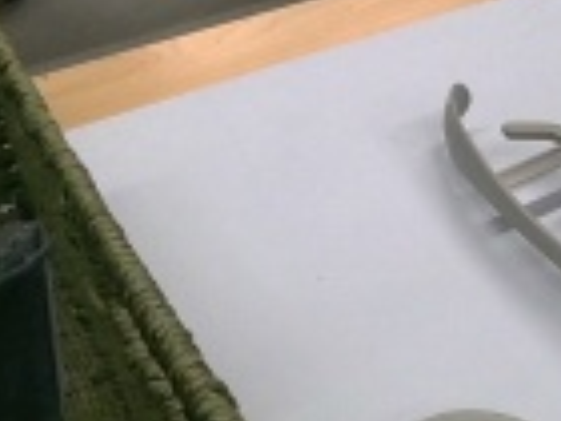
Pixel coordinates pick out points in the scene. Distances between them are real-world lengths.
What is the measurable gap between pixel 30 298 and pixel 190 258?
0.297 m

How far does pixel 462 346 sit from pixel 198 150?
17.5cm

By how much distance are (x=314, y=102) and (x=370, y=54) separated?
62mm

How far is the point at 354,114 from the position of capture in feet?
1.516

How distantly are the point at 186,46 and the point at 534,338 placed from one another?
313 millimetres

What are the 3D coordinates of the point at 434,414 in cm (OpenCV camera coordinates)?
(5.5, 7.3, 30.6)

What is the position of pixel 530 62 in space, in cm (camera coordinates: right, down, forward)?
(14.7, -8.7, 49.7)

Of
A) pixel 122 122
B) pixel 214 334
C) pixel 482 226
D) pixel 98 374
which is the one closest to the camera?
pixel 98 374

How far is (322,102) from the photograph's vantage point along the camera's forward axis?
472 millimetres

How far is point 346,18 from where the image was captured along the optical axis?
1.897 ft

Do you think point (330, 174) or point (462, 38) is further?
point (462, 38)

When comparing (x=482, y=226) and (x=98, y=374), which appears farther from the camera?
(x=482, y=226)

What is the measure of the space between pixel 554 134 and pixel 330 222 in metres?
0.131

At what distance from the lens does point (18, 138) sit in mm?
317

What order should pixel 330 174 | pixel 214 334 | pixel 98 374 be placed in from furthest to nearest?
pixel 330 174 → pixel 214 334 → pixel 98 374

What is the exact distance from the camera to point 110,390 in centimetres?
31.5

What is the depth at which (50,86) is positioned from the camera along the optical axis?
523 mm

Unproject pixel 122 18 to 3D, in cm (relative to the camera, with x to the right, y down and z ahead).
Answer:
(-32.1, -39.8, 183.2)

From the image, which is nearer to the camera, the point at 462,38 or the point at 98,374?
the point at 98,374

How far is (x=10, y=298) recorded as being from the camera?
0.082 m

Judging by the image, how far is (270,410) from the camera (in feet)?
1.040

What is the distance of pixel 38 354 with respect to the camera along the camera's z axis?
3.42 inches

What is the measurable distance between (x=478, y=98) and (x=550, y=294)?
0.151 m
